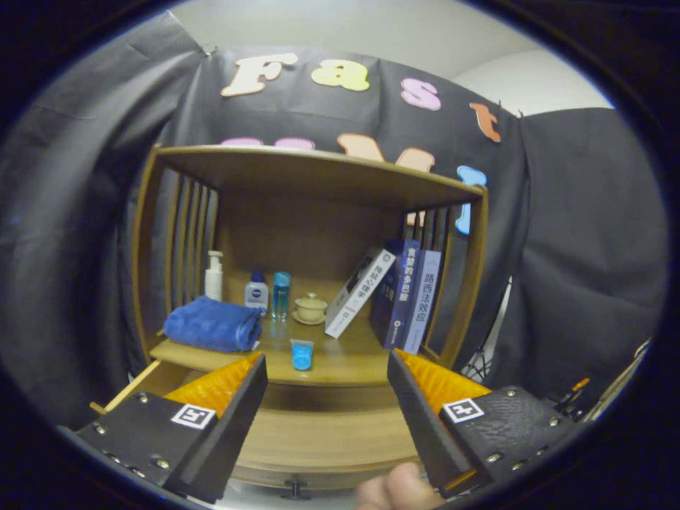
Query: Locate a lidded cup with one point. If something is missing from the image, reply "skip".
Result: (310, 308)
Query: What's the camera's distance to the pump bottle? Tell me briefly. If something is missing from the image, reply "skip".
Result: Roughly 501 mm.
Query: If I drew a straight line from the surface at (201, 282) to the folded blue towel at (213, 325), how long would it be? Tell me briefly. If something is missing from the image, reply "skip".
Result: 207 mm
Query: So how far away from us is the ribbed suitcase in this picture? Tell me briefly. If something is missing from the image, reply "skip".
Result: skip
